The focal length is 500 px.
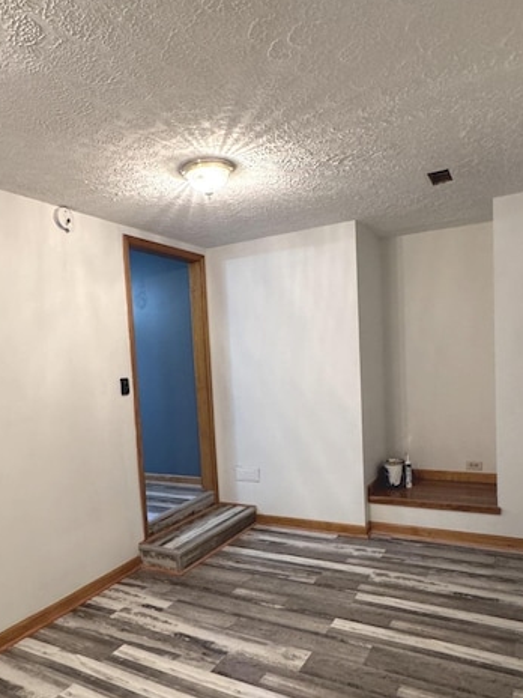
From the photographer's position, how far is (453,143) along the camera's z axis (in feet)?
8.70

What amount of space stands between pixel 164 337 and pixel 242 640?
3.17m

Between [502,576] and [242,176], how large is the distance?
2814 millimetres

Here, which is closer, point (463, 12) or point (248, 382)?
point (463, 12)

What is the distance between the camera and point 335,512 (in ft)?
13.0

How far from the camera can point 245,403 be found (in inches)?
170

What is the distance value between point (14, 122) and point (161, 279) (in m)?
2.97

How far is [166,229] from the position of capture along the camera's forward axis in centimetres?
378

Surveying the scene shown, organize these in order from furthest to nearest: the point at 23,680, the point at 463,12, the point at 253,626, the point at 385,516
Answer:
the point at 385,516
the point at 253,626
the point at 23,680
the point at 463,12

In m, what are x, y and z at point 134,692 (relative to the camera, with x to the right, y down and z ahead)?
(-0.57, 1.52, 2.02)

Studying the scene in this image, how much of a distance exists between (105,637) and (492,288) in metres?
3.76

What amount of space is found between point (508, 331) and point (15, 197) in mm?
3212

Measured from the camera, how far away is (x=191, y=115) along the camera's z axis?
6.90 ft

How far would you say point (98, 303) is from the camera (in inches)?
129

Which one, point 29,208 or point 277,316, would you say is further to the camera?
point 277,316

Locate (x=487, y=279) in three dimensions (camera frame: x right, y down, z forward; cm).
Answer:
(176, -51, 429)

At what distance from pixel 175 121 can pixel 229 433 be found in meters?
2.81

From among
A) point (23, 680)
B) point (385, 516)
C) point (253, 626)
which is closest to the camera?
point (23, 680)

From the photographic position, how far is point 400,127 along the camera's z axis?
2.40m

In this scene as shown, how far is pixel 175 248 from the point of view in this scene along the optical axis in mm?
4086

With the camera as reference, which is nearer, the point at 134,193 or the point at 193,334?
the point at 134,193

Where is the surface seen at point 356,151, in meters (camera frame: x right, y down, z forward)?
(0.44, -0.93, 2.64)

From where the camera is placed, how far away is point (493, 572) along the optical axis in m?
3.16
